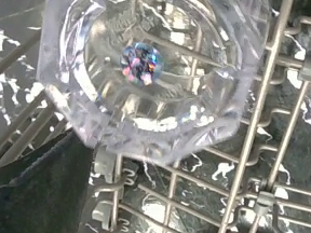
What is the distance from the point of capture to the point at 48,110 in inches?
13.18

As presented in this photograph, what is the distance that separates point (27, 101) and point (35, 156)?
23.5 cm

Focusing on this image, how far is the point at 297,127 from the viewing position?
287mm

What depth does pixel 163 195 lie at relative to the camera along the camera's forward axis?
0.359 metres

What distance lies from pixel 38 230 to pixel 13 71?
24.2 cm

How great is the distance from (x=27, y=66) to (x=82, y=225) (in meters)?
0.160

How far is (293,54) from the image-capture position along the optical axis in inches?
10.16

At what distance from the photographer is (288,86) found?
27.1 cm

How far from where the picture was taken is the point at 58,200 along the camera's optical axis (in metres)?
0.122

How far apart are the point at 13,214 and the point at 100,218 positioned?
0.837 ft

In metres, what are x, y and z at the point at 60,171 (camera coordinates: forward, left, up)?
(0.123, 0.026, -0.015)

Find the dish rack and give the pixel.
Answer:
(288, 16)

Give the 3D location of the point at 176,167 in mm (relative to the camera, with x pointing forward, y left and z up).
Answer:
(338, -17, -40)

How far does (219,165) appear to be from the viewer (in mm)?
325

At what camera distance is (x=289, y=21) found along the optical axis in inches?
9.75

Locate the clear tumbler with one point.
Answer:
(151, 39)
